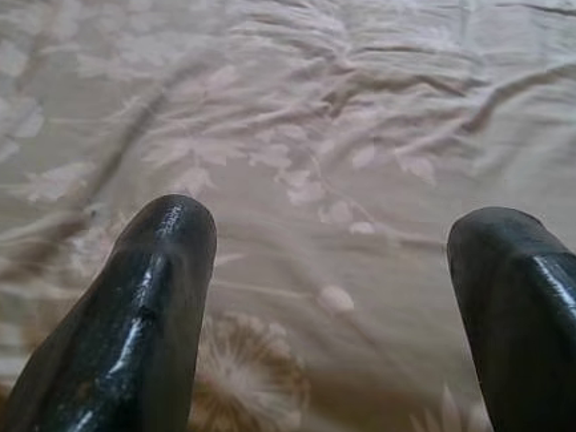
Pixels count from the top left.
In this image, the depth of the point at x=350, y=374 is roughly 12.4 inches.
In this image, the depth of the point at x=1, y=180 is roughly 15.3 inches.
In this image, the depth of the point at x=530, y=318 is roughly 2.8 inches.
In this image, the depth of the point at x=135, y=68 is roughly 19.6 inches.
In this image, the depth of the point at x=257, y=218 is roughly 15.0 inches.
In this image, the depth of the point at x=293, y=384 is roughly 12.4 inches.
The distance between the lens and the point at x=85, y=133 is 17.0 inches.
